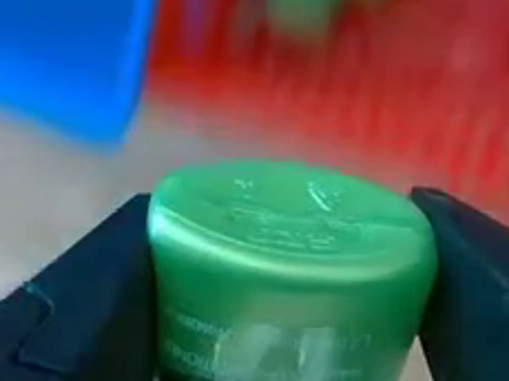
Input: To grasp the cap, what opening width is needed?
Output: Looks like 1.4 inches.
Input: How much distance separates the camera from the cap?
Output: Roughly 3.3 inches from the viewpoint.
